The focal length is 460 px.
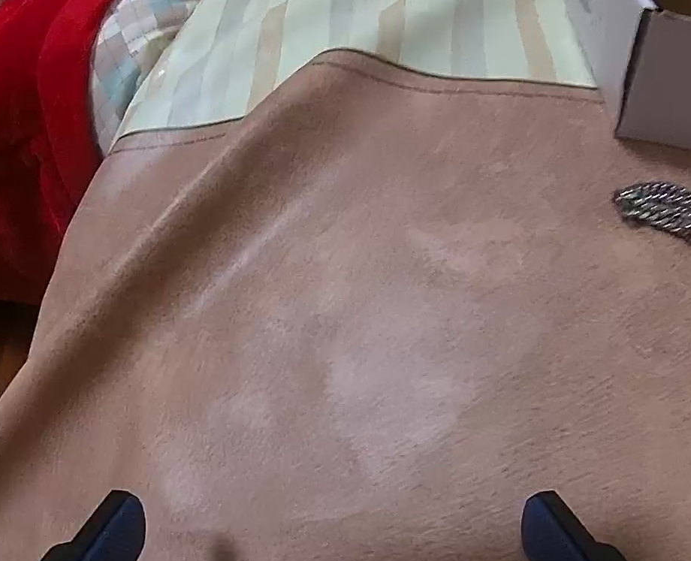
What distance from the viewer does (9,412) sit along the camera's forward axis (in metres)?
0.151

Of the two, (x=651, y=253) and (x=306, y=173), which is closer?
(x=651, y=253)

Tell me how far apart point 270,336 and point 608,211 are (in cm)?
13.9

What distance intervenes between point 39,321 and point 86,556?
0.171m

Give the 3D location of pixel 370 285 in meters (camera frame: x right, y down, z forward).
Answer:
(0.009, 0.002, 0.163)

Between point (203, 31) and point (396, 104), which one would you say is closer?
point (396, 104)

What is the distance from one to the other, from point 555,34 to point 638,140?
84mm

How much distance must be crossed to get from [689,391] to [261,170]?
0.182 meters

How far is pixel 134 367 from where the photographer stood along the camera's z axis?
0.167m

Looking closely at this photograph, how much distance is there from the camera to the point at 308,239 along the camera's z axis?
17.7cm

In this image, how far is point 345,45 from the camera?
209 millimetres

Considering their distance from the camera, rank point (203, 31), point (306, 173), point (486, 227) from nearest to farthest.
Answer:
point (486, 227)
point (306, 173)
point (203, 31)

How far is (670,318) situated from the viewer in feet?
0.443

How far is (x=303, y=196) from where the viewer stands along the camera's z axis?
18.5 centimetres

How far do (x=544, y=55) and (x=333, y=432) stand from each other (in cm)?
20.9

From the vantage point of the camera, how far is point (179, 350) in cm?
16.7

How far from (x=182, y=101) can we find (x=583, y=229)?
0.214 metres

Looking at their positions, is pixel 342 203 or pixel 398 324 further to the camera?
pixel 342 203

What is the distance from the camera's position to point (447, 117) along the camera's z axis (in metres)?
0.193

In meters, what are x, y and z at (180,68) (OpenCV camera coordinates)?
(-0.101, -0.138, 0.257)

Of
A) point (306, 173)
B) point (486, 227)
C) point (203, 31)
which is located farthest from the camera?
point (203, 31)

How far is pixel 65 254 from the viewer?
21.1 centimetres

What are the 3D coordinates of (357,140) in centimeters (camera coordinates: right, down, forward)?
(0.5, -6.0, 19.2)
